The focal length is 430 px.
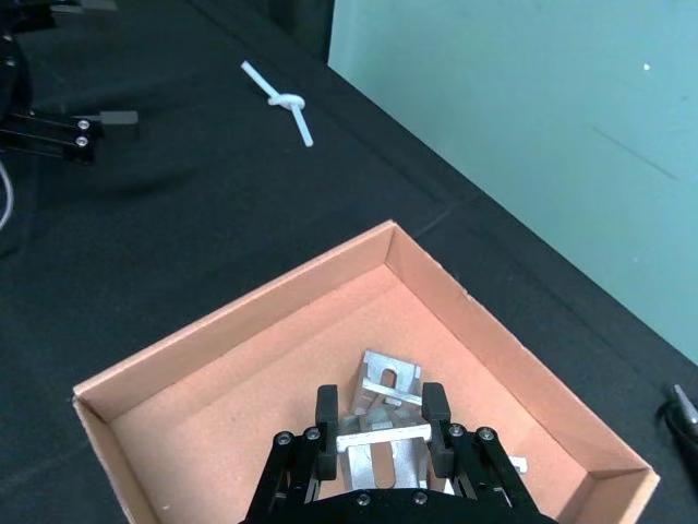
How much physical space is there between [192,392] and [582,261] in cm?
62.5

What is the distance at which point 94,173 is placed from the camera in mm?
323

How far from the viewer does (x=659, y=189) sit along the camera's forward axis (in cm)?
53.7

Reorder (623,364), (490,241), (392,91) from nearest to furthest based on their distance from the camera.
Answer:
1. (623,364)
2. (490,241)
3. (392,91)

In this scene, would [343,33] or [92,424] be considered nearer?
[92,424]

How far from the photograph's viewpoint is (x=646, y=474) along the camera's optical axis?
0.692ft

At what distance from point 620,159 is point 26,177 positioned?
642 mm

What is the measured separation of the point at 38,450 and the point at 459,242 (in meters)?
0.293

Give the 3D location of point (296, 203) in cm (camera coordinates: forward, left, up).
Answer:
(33.8, 4.1, 4.7)

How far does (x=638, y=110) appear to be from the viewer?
20.28 inches

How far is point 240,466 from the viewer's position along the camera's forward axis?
0.218 metres

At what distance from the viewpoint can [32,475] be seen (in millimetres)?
203

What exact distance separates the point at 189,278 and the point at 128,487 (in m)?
0.132

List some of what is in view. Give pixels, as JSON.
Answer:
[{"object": "angle iron", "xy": [382, 450]}]

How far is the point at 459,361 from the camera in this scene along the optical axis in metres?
0.274

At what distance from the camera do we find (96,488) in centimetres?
20.4

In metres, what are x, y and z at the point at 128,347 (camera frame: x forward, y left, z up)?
(0.248, 0.128, -0.049)
